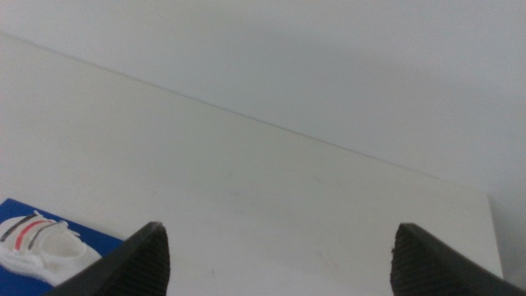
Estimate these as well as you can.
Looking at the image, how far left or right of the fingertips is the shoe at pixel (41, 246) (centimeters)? Close to 22.0 centimeters to the left.
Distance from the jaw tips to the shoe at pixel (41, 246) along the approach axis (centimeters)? That'd be 20.1 centimeters.
